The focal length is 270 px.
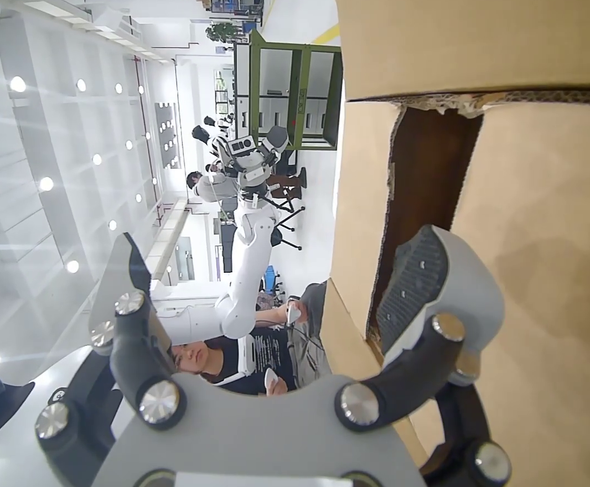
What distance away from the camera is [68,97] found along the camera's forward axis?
4.12 meters

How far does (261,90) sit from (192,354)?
1760mm

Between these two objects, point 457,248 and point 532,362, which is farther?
point 532,362

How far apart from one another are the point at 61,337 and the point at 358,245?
572.2 centimetres

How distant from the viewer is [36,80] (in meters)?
3.52

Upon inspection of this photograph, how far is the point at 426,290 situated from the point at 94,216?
6255 millimetres

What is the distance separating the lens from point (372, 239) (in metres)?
0.24

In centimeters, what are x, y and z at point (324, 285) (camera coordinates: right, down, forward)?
(9.7, 15.4, 98.8)

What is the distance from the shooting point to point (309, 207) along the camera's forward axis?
121.49 inches

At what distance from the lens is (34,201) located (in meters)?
3.72

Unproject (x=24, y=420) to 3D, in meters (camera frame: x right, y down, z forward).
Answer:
(-0.405, 0.272, 0.349)

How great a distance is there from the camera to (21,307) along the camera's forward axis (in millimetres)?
3509

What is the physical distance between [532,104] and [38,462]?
1.974 feet

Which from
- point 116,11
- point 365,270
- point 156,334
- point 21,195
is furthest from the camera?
point 116,11

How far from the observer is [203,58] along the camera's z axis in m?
5.44

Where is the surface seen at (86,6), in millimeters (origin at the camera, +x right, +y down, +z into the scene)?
(-3936, -4472, 3989)

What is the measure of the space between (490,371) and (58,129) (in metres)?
6.08

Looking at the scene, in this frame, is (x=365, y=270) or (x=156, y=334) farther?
(x=365, y=270)

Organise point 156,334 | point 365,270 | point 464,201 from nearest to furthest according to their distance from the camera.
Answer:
point 156,334, point 464,201, point 365,270

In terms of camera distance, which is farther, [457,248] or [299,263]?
[299,263]

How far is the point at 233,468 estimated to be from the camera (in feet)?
0.16

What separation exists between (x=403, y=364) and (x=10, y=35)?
619.6 centimetres

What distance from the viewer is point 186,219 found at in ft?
20.14
